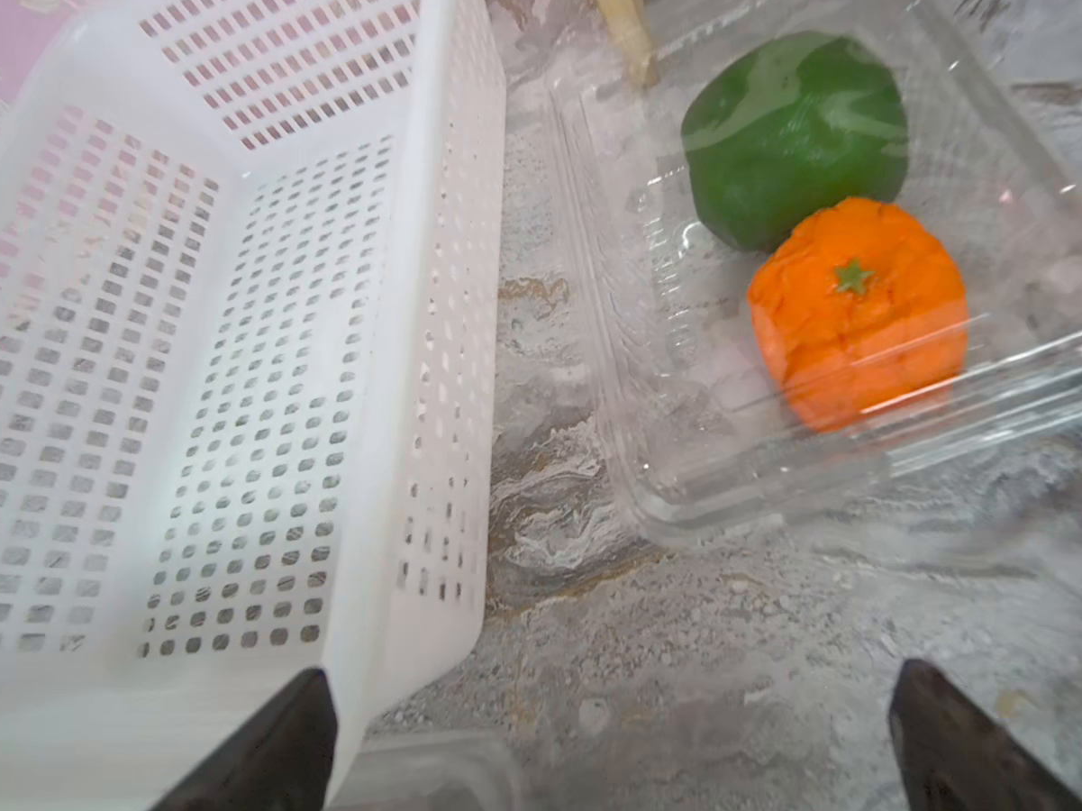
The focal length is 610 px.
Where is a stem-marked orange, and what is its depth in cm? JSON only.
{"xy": [856, 313], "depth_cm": 16.8}
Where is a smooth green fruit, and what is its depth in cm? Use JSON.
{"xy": [797, 136], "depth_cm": 18.9}
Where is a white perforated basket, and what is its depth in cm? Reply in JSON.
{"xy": [131, 285], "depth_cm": 32.5}
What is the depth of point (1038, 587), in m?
0.168
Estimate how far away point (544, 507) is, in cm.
23.2
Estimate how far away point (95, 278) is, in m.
0.313
